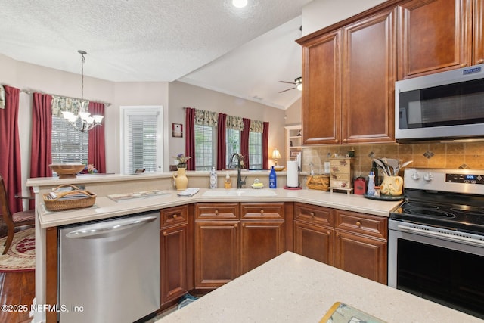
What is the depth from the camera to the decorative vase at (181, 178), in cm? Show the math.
Edge pixels: (178, 167), (182, 190)
True size parallel to the image plane ≈ 24.8 cm
Size in pixels = sqrt((182 - 178)^2 + (190 - 167)^2) = 23 px
Focal length ≈ 220 px
Distance = focal length * true size / size in pixels = 220 * 24.8 / 23 = 237.2 cm
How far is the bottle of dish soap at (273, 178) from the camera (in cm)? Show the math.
Edge pixels: (272, 165), (273, 188)
True size parallel to the image plane ≈ 25.5 cm
Size in pixels = sqrt((273 - 272)^2 + (188 - 165)^2) = 23 px
Distance = focal length * true size / size in pixels = 220 * 25.5 / 23 = 243.9 cm
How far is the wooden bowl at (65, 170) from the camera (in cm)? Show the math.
Edge pixels: (49, 166), (85, 166)
True size parallel to the image plane ≈ 30.3 cm
Size in pixels = 85 - 49 = 36 px
Distance = focal length * true size / size in pixels = 220 * 30.3 / 36 = 185.2 cm
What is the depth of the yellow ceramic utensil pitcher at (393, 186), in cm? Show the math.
Edge pixels: (380, 185), (403, 185)
True size parallel to the image plane ≈ 18.4 cm
Size in pixels = 403 - 380 = 23 px
Distance = focal length * true size / size in pixels = 220 * 18.4 / 23 = 176.0 cm
